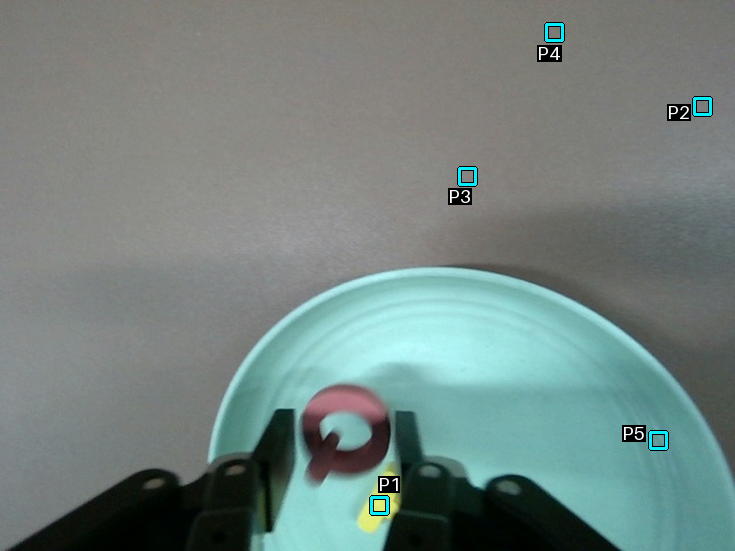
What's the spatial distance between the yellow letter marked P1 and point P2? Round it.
Close to 20 cm.
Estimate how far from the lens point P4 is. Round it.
Maybe 17 cm.
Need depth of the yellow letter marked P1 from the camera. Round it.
About 19 cm from the camera.
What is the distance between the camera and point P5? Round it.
Close to 16 cm.
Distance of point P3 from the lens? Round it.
The camera is 18 cm from point P3.
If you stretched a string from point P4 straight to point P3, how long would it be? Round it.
Straight line: 6 cm.
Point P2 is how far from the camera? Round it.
It's 16 cm away.
